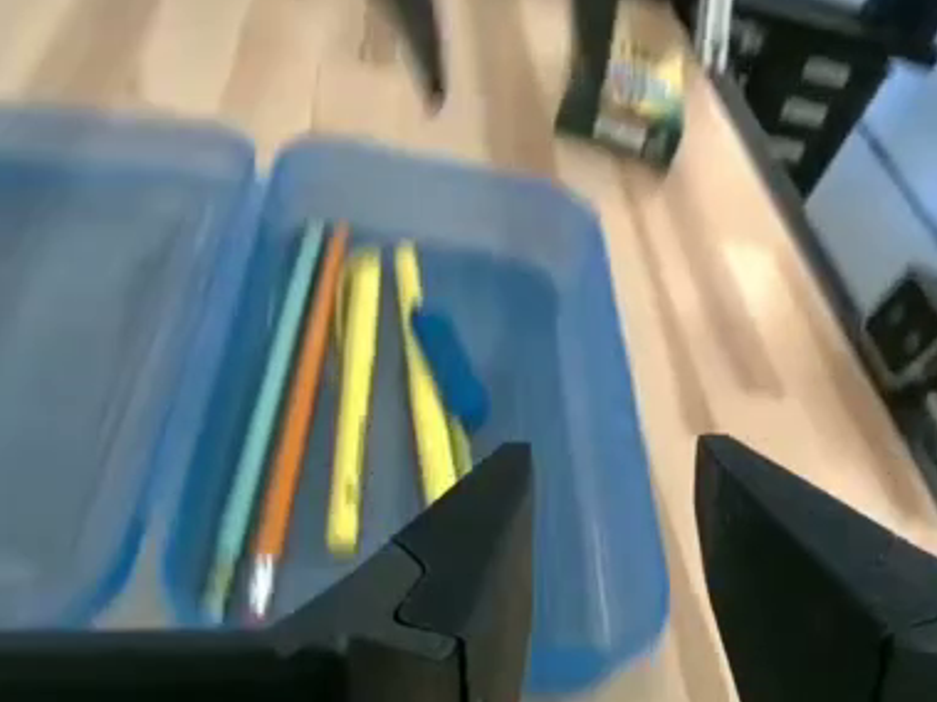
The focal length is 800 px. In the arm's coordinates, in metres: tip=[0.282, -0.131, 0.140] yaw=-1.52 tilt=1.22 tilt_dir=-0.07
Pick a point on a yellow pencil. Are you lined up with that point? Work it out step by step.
Yellow pencil: pixel (364, 268)
Where the gripper would land, going straight down: below the image
Offset right in the image ~ -0.044 m
Offset up in the image ~ 0.199 m
Image right, in the arm's axes = (cos(yaw), sin(yaw)) = (cos(-1.52), sin(-1.52)) = (0.051, -0.999)
Image up, in the arm's axes = (-sin(yaw), cos(yaw)) = (0.999, 0.051)
Move = offset right * image right + offset up * image up = -0.044 * (0.051, -0.999) + 0.199 * (0.999, 0.051) = (0.197, 0.054) m
New position = tip + move = (0.282, -0.131) + (0.197, 0.054) = (0.479, -0.077) m
Length of the move = sqrt(0.197**2 + 0.054**2) = 0.204 m
Lined up (within 0.02 m)? 0.204 >= 0.02, so no
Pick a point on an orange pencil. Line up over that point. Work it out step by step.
Orange pencil: pixel (310, 367)
Where the gripper would land, going straight down: below the image
Offset right in the image ~ -0.054 m
Offset up in the image ~ 0.143 m
Image right, in the arm's axes = (cos(yaw), sin(yaw)) = (cos(-1.52), sin(-1.52)) = (0.051, -0.999)
Image up, in the arm's axes = (-sin(yaw), cos(yaw)) = (0.999, 0.051)
Move = offset right * image right + offset up * image up = -0.054 * (0.051, -0.999) + 0.143 * (0.999, 0.051) = (0.140, 0.061) m
New position = tip + move = (0.282, -0.131) + (0.140, 0.061) = (0.422, -0.070) m
Length of the move = sqrt(0.140**2 + 0.061**2) = 0.153 m
Already lined up (within 0.02 m)? 0.153 >= 0.02, so no
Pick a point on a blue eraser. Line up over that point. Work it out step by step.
Blue eraser: pixel (463, 391)
Where the gripper would land, going straight down: below the image
Offset right in the image ~ 0.002 m
Offset up in the image ~ 0.140 m
Image right, in the arm's axes = (cos(yaw), sin(yaw)) = (cos(-1.52), sin(-1.52)) = (0.051, -0.999)
Image up, in the arm's axes = (-sin(yaw), cos(yaw)) = (0.999, 0.051)
Move = offset right * image right + offset up * image up = 0.002 * (0.051, -0.999) + 0.140 * (0.999, 0.051) = (0.140, 0.005) m
New position = tip + move = (0.282, -0.131) + (0.140, 0.005) = (0.422, -0.126) m
Length of the move = sqrt(0.140**2 + 0.005**2) = 0.140 m
Already lined up (within 0.02 m)? 0.140 >= 0.02, so no
